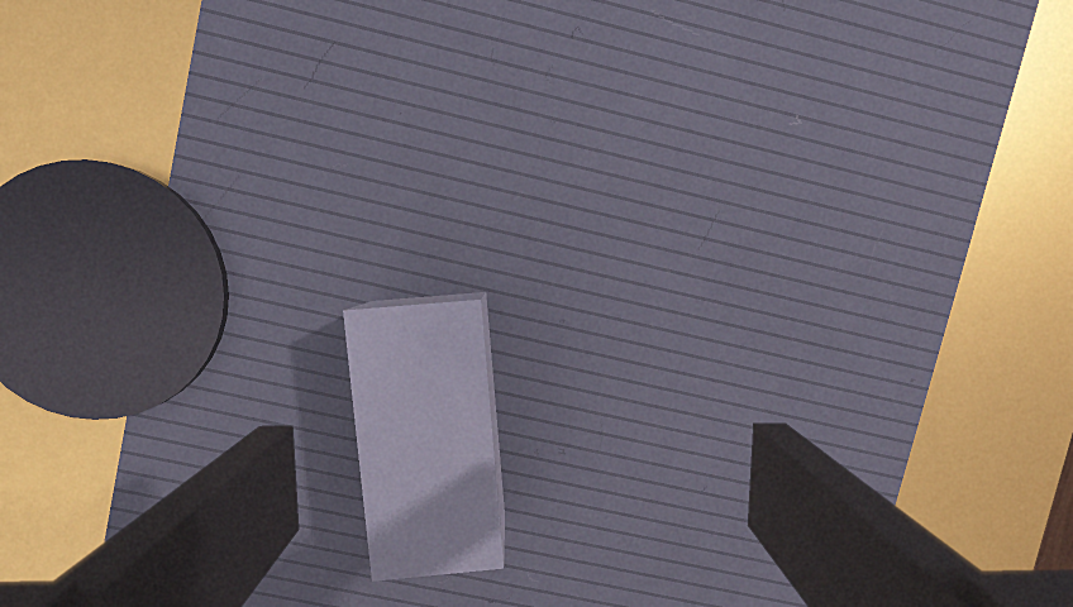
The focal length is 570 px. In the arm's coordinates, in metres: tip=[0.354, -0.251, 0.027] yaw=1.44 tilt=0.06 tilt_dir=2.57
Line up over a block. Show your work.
Block: pixel (427, 435)
Where the gripper would land: (518, 367)
Gap right in the picture ≈ -0.032 m
Gap up in the picture ≈ -0.015 m
Picture right, in the arm's axes = (cos(yaw), sin(yaw)) = (cos(1.44), sin(1.44)) = (0.130, 0.991)
Picture up, in the arm's axes = (-sin(yaw), cos(yaw)) = (-0.991, 0.130)
Move = gap right × picture right + gap up × picture up = -0.032 × (0.130, 0.991) + (-0.015) × (-0.991, 0.130) = (0.011, -0.034) m
Goal = tip + move = (0.354, -0.251) + (0.011, -0.034) = (0.365, -0.285) m
Distance to move = √(0.011² + (-0.034)²) = 0.036 m
Lined up before the move (within 0.02 m)? 0.036 ≥ 0.02, so no
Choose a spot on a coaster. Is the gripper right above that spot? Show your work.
Coaster: pixel (104, 290)
Where the gripper would land: (518, 367)
Gap right in the picture ≈ -0.161 m
Gap up in the picture ≈ 0.033 m
Picture right, in the arm's axes = (cos(yaw), sin(yaw)) = (cos(1.44), sin(1.44)) = (0.130, 0.991)
Picture up, in the arm's axes = (-sin(yaw), cos(yaw)) = (-0.991, 0.130)
Move = gap right × picture right + gap up × picture up = -0.161 × (0.130, 0.991) + 0.033 × (-0.991, 0.130) = (-0.054, -0.155) m
Goal = tip + move = (0.354, -0.251) + (-0.054, -0.155) = (0.300, -0.406) m
Distance to move = √((-0.054)² + (-0.155)²) = 0.164 m
Lined up (within 0.02 m)? 0.164 ≥ 0.02, so no
